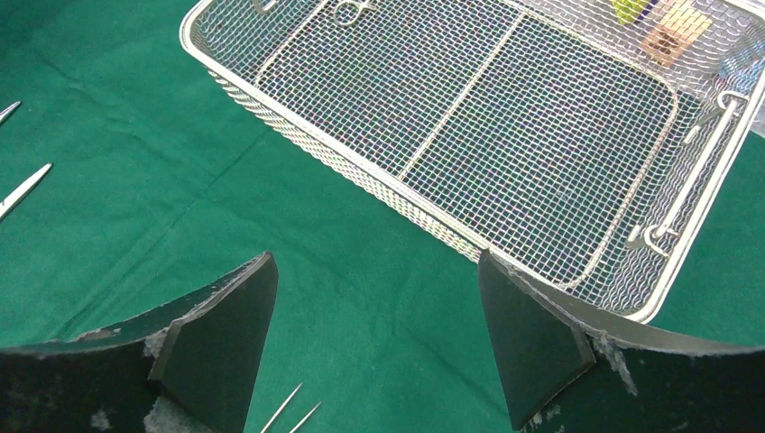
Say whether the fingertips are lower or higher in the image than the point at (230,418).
Higher.
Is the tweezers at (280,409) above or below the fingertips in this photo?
Below.
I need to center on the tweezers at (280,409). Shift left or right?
Left.
